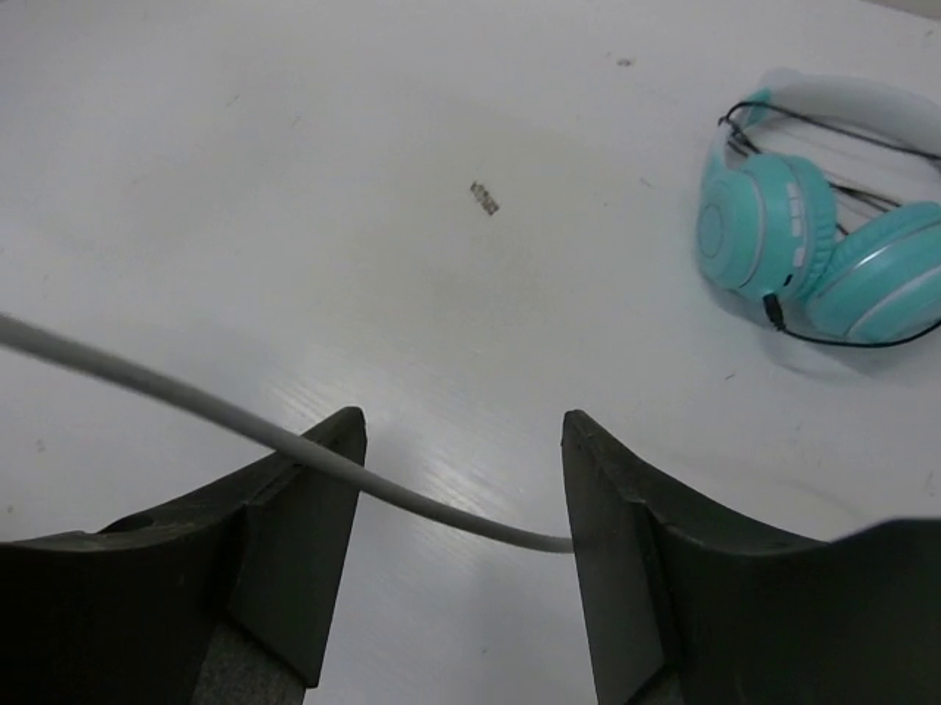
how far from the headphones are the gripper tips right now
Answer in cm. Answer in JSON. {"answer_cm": 25.5}
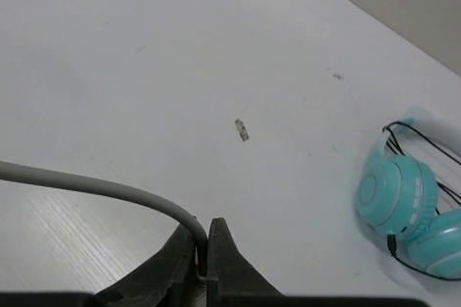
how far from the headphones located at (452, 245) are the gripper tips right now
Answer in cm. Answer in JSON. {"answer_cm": 30.1}
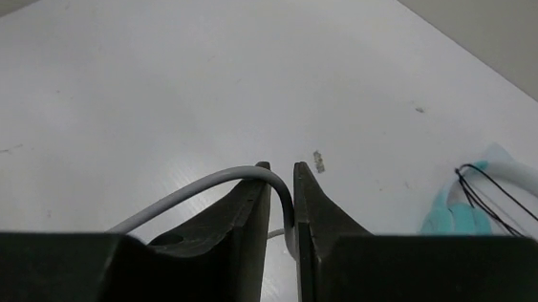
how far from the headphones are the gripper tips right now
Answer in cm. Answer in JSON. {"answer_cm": 29.6}
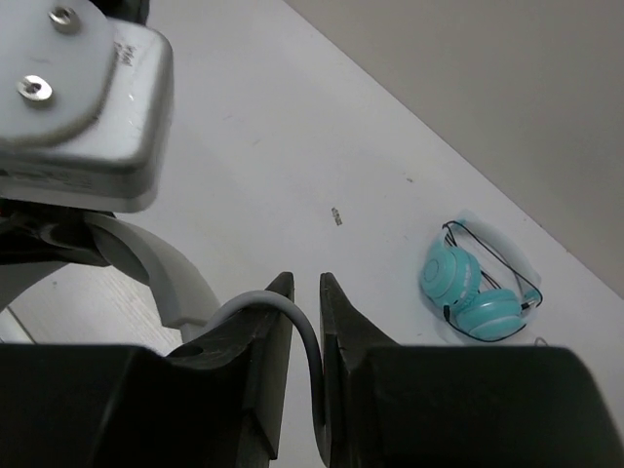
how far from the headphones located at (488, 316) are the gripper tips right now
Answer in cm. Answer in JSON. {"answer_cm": 41.6}
